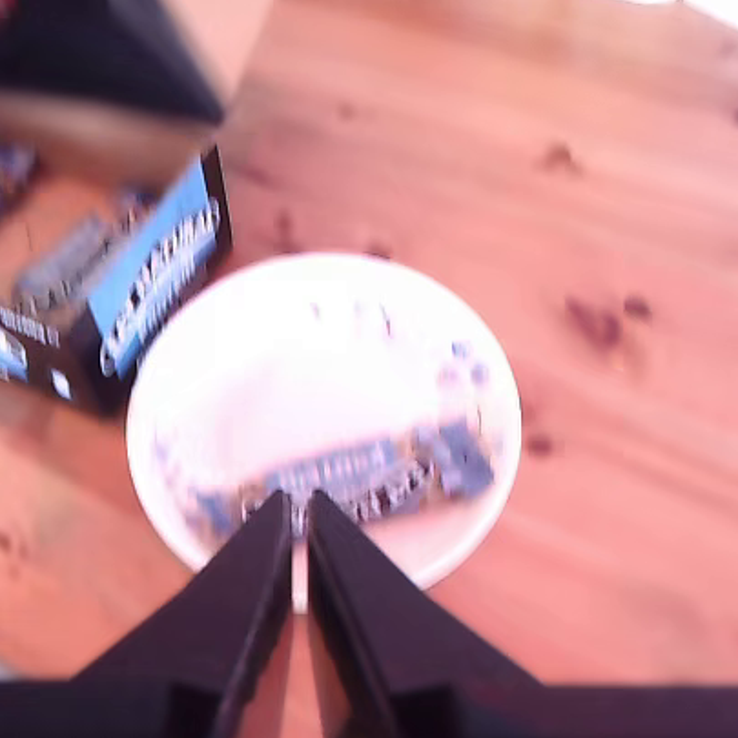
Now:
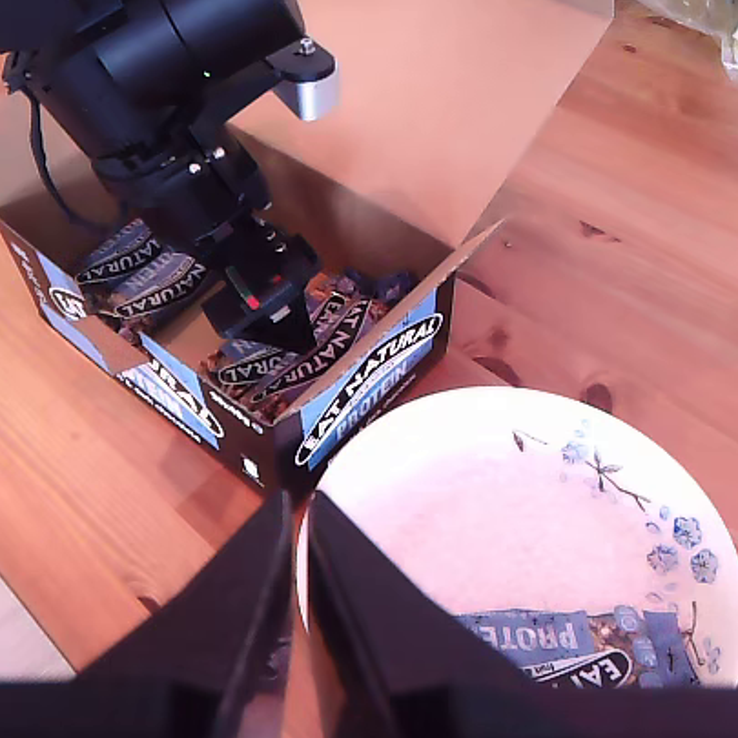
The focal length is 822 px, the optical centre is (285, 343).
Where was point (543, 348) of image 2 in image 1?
[324, 225]
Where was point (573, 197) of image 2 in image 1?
[328, 85]
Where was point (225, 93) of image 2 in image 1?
moved
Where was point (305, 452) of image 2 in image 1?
[109, 361]
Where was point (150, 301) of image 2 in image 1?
out of view
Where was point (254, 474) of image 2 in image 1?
[66, 392]
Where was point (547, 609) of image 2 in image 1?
[361, 444]
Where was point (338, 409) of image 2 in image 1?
[133, 310]
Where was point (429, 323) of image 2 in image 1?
[206, 212]
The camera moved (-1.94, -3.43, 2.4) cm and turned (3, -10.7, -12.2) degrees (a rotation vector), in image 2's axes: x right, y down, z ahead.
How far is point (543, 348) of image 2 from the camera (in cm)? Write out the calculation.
Same point in image 1: (324, 225)
Lens distortion: small
Corrected for the turn = (324, 225) rotated by (-3, 10.7, 12.2) degrees = (500, 293)
Parallax in y = 293 - 348 = -55 px
Pixels from centre = 293 - 343 = -50 px
Depth = (focal length · move down - pixels from centre · move ahead) / parallax = (822 · (-3.43) - (-50) · 2.4) / (-55) = (-2819.46 - (-120)) / (-55) = -2699.46 / (-55) = 49.1 cm
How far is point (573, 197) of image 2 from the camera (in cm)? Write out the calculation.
Same point in image 1: (328, 85)
Lens distortion: small
Corrected for the turn = (328, 85) rotated by (-3, 10.7, 12.2) degrees = (533, 155)
Parallax in y = 155 - 197 = -42 px
Pixels from centre = 155 - 343 = -188 px
Depth = (focal length · move down - pixels from centre · move ahead) / parallax = (822 · (-3.43) - (-188) · 2.4) / (-42) = (-2819.46 - (-451.2)) / (-42) = -2368.26 / (-42) = 56.4 cm
